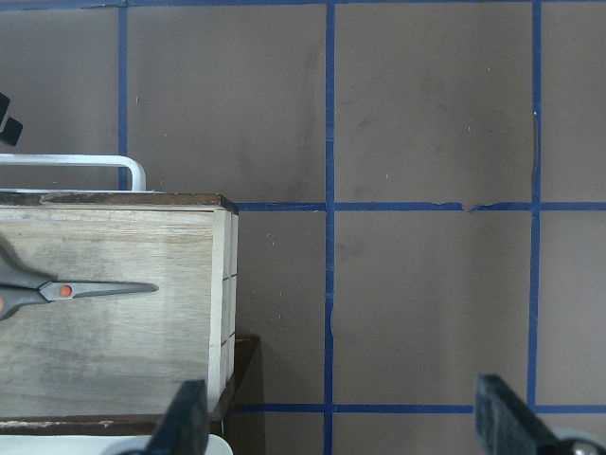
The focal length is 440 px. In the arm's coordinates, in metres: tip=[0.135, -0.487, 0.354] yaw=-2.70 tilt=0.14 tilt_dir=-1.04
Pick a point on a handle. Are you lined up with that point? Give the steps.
Handle: pixel (7, 158)
Where the gripper would land: (322, 288)
Error right in the picture ≈ -0.272 m
Error up in the picture ≈ 0.132 m
Picture right, in the arm's axes = (cos(yaw), sin(yaw)) = (cos(-2.70), sin(-2.70)) = (-0.904, -0.427)
Picture up, in the arm's axes = (-sin(yaw), cos(yaw)) = (0.427, -0.904)
Move = error right · picture right + error up · picture up = -0.272 · (-0.904, -0.427) + 0.132 · (0.427, -0.904) = (0.302, -0.003) m
Goal = tip + move = (0.135, -0.487) + (0.302, -0.003) = (0.437, -0.490) m
Length of the move = √(0.302² + (-0.003)²) = 0.302 m
Lined up (within 0.02 m)? 0.302 ≥ 0.02, so no
